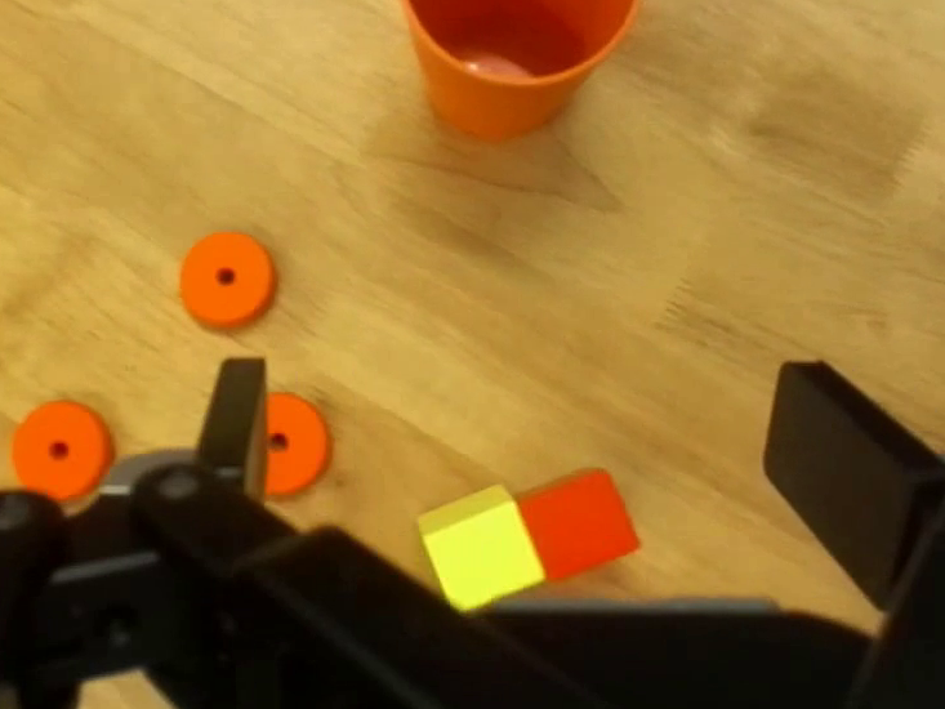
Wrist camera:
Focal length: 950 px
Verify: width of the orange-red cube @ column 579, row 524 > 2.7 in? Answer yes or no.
No
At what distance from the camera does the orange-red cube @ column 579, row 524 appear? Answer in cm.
31.9 cm
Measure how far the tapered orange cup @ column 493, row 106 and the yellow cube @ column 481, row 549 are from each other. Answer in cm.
15.0 cm
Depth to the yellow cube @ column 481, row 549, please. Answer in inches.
12.7 in
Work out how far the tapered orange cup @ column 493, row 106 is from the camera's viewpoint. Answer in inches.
12.5 in
